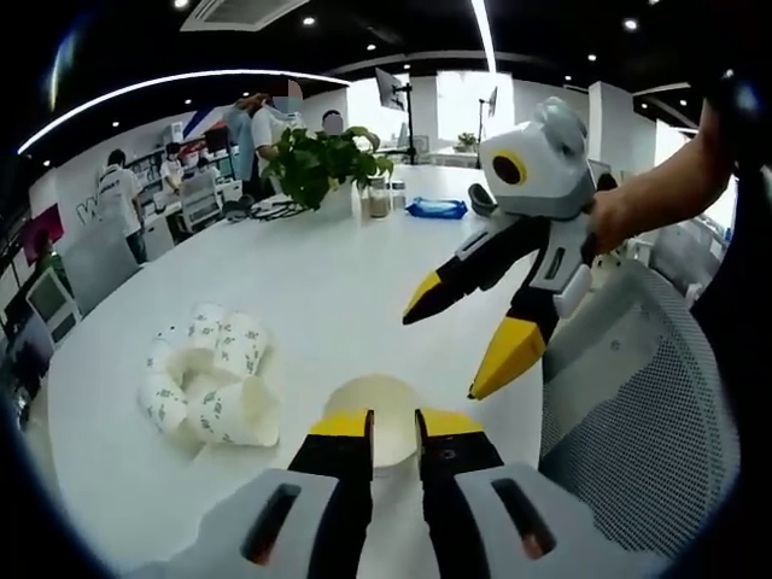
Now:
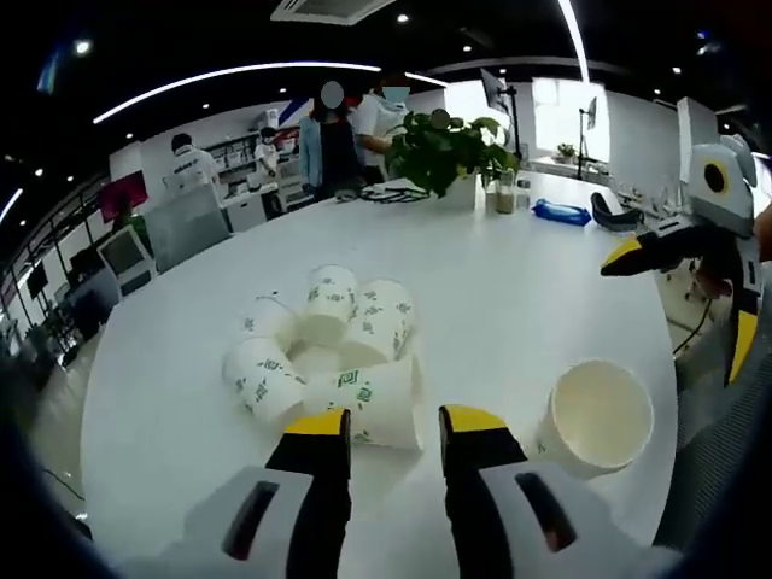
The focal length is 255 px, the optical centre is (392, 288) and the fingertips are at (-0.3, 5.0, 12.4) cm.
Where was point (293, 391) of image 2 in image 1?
[181, 411]
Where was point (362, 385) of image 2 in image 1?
[216, 401]
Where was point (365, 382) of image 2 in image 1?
[218, 399]
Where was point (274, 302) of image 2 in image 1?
[164, 341]
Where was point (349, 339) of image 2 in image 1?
[215, 366]
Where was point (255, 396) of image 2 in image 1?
[159, 418]
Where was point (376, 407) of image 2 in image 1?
[226, 416]
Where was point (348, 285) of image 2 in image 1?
[216, 318]
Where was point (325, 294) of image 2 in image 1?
[198, 330]
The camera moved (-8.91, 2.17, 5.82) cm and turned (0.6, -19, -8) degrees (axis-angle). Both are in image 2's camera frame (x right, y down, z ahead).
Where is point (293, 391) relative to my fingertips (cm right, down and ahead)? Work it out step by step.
Same point in image 1: (181, 411)
Lens distortion: too large to triangulate
Estimated depth ≈ 17.5 cm
Right of the camera ≈ -7.6 cm
Down from the camera ≈ 7.9 cm
Offset = (right, down, depth) − fingertips = (-7.6, 7.9, 17.5) − (-0.3, 5.0, 12.4) = (-7.3, 2.9, 5.1) cm
Between the fingers? no
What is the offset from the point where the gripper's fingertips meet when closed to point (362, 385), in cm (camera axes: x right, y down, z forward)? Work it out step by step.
Same point in image 1: (216, 401)
Lens distortion: too large to triangulate
Estimated depth ≈ 16.5 cm
Right of the camera ≈ -2.0 cm
Down from the camera ≈ 6.6 cm
Offset = (right, down, depth) − fingertips = (-2.0, 6.6, 16.5) − (-0.3, 5.0, 12.4) = (-1.7, 1.6, 4.1) cm
Between the fingers? no
